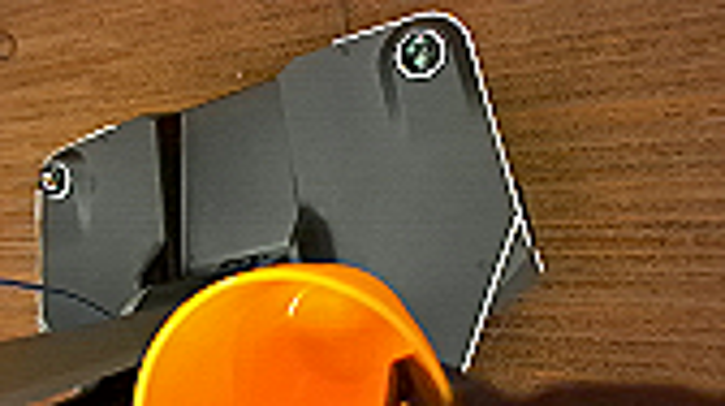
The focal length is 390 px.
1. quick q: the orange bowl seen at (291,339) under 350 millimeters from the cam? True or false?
True
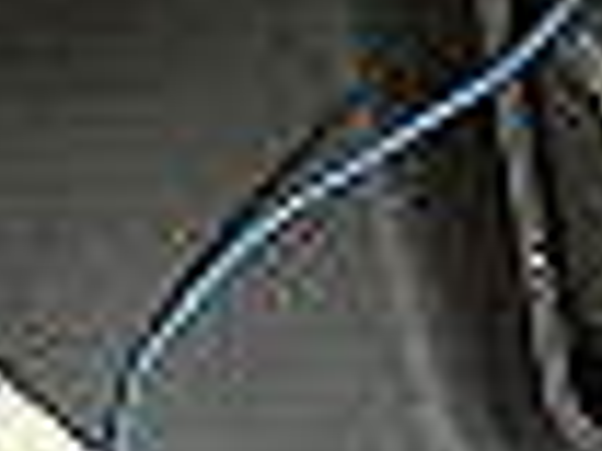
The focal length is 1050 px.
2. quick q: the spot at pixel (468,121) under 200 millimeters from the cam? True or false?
False
